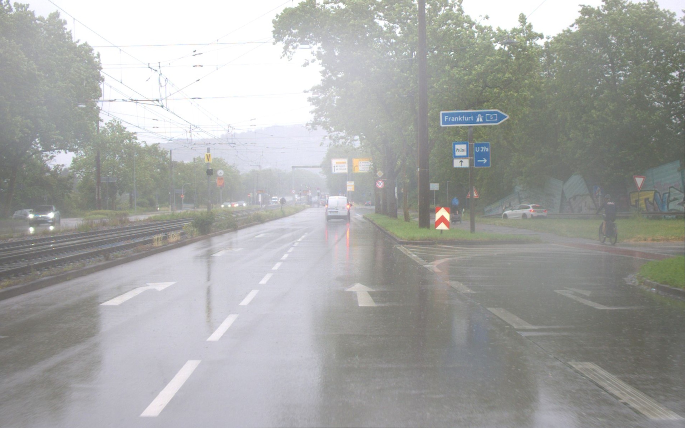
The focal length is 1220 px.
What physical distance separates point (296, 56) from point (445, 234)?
76.4 feet

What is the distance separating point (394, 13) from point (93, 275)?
3252 centimetres

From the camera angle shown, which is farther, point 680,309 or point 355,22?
point 355,22

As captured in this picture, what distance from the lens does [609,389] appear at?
33.3 ft

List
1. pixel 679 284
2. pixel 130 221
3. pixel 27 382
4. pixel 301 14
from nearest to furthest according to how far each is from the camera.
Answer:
pixel 27 382, pixel 679 284, pixel 301 14, pixel 130 221

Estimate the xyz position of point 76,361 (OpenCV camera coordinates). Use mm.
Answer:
(-2414, 1383, 11198)

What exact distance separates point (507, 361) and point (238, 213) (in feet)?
58.6

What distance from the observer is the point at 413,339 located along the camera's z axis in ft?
147

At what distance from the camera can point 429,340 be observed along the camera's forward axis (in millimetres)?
44756

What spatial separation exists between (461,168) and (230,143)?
11.5 metres

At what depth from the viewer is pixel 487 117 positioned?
44.6 m

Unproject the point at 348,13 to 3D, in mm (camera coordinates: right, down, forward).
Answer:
(413, -9384, 58934)

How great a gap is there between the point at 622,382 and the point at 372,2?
48.8 m

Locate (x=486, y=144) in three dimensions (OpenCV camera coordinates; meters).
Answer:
(5.35, -2.36, 44.67)

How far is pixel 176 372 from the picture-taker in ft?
35.3

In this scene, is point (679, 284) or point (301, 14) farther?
point (301, 14)

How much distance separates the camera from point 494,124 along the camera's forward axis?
146ft

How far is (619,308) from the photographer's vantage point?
4396 cm

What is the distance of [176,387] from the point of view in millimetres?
9850

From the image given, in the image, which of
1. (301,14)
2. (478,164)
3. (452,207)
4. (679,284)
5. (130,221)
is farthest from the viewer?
(130,221)

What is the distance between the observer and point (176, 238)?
3872cm

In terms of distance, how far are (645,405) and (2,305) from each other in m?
10.6

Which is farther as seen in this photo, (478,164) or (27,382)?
(478,164)
